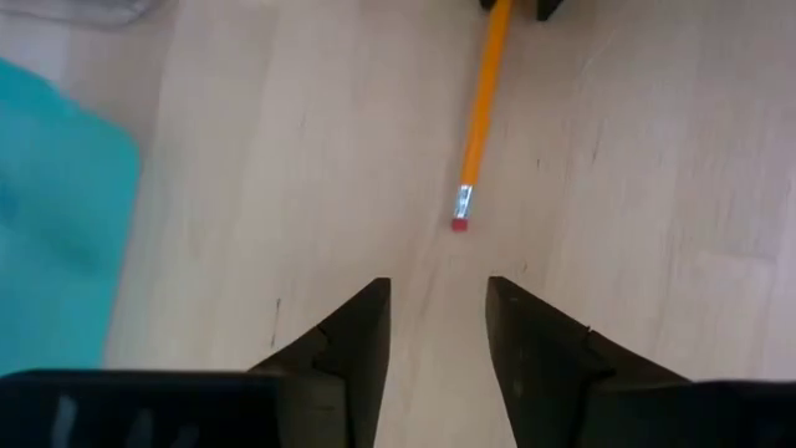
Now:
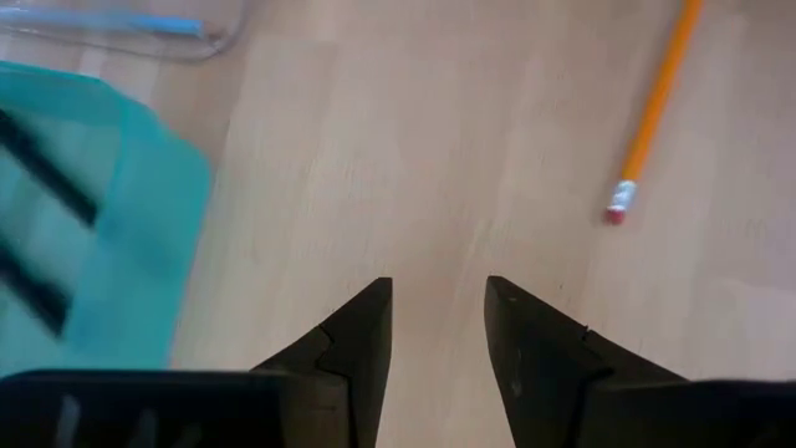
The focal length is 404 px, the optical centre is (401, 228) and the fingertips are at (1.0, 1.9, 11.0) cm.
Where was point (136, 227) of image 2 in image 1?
[52, 217]
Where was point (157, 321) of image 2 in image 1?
[84, 319]
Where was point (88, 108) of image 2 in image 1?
out of view
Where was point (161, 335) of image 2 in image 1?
[91, 332]
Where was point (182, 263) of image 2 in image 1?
[111, 256]
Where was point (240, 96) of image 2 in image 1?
[168, 68]
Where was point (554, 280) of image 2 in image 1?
[517, 263]
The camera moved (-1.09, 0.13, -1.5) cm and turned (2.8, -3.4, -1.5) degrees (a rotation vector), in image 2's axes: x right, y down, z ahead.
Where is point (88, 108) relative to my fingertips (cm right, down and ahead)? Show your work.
Match in image 1: out of view, so can't triangulate
Depth by eye ≈ 19.7 cm
Right of the camera ≈ -15.5 cm
Down from the camera ≈ -5.9 cm
From the fingertips = (right, down, depth) − fingertips = (-15.5, -5.9, 19.7) − (1.0, 1.9, 11.0) = (-16.5, -7.8, 8.7) cm
Between the fingers? no
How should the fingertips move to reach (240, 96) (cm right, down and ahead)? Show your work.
Match in image 1: (168, 68)
Lens distortion: small
Corrected for the turn = (168, 68) rotated by (-2.8, 3.4, 1.5) degrees = (206, 90)
Shift in x = 206 − 240 = -34 px
Pixels from centre = 206 − 401 = -195 px
Depth = (focal length × move right − pixels from centre × move ahead) ÷ shift = (404 × (-1.09) − (-195) × (-1.5)) ÷ (-34) = (-440.36 − 292.5) ÷ (-34) = -732.86 ÷ (-34) = 21.6 cm
Right of the camera = (x − centre x) × depth ÷ focal length = (240 − 401) × 21.6 ÷ 404 = -8.6 cm
Down from the camera = (y − centre y) × depth ÷ focal length = (96 − 228) × 21.6 ÷ 404 = -7.1 cm
From the fingertips = (right, down, depth) − fingertips = (-8.6, -7.1, 21.6) − (1.0, 1.9, 11.0) = (-9.6, -9.0, 10.6) cm
Between the fingers? no
